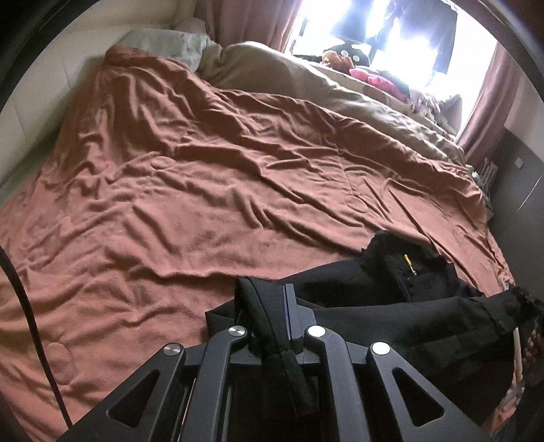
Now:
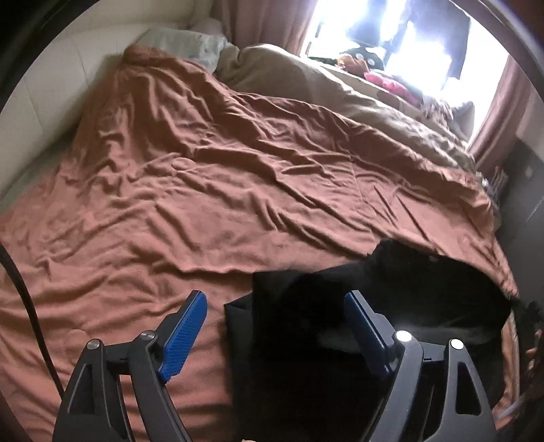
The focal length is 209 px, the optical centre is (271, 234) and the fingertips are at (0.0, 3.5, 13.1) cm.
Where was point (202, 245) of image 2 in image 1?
[181, 247]
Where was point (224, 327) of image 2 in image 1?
[206, 336]
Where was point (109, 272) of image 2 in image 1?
[86, 280]
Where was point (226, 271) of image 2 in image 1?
[208, 274]
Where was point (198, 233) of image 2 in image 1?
[177, 234]
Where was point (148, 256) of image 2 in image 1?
[124, 261]
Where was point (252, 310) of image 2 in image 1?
[234, 318]
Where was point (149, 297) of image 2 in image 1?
[125, 306]
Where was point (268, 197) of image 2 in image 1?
[252, 193]
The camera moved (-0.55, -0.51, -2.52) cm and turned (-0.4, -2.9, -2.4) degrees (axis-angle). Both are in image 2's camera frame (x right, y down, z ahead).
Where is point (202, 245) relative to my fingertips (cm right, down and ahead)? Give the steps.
In image 1: (181, 247)
Lens distortion: small
Corrected for the turn = (181, 247) rotated by (0.4, 2.9, 2.4) degrees = (193, 242)
Parallax in x = 193 - 202 = -9 px, too small to triangulate
Depth by eye ≈ 27.5 cm
Right of the camera ≈ -9.6 cm
Down from the camera ≈ 1.5 cm
Offset = (right, down, depth) - fingertips = (-9.6, 1.5, 27.5) - (0.0, 3.5, 13.1) = (-9.6, -2.0, 14.4) cm
Would the fingertips close on that exact spot? no
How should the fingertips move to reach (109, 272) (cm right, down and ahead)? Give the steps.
In image 1: (86, 280)
Lens distortion: too large to triangulate
Depth by eye ≈ 21.1 cm
Right of the camera ≈ -21.3 cm
Down from the camera ≈ 5.0 cm
Offset = (right, down, depth) - fingertips = (-21.3, 5.0, 21.1) - (0.0, 3.5, 13.1) = (-21.3, 1.5, 8.0) cm
Would the fingertips close on that exact spot? no
